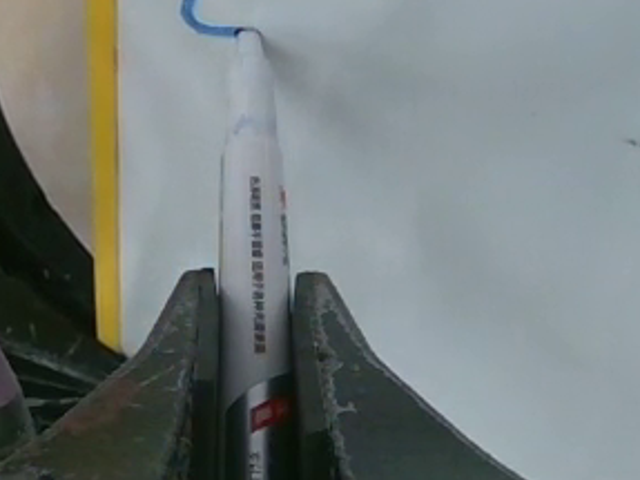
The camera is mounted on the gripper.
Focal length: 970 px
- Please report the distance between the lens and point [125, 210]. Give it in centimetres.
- approximately 21 centimetres
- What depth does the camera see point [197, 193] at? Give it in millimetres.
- approximately 205 millimetres
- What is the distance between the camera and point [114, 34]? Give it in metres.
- approximately 0.18 metres
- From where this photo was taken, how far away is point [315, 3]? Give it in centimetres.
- approximately 16 centimetres
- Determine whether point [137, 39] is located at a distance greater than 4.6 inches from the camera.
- yes
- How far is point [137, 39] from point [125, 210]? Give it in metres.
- approximately 0.05 metres
